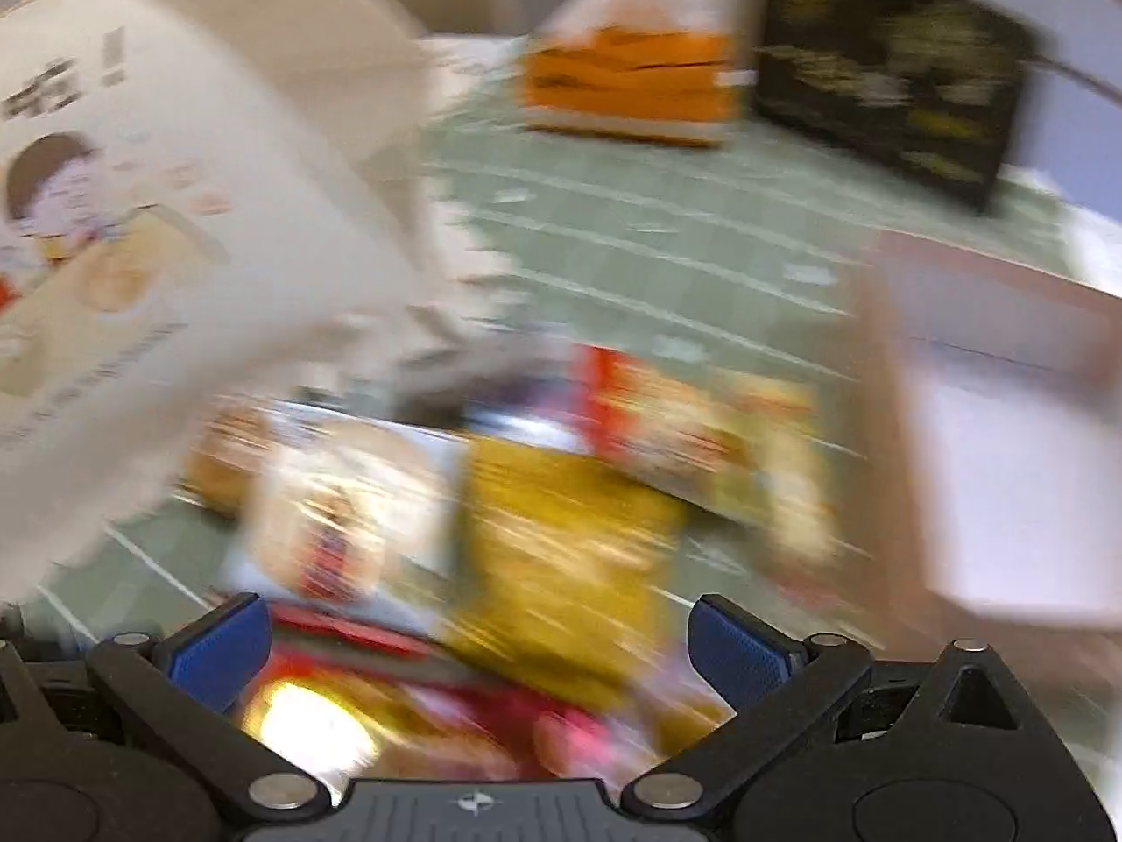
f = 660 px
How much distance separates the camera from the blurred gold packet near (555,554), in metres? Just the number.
0.230
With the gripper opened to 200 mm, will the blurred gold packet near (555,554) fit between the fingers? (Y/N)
Y
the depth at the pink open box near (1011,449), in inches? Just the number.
9.8
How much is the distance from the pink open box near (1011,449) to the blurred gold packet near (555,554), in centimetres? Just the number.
24.3
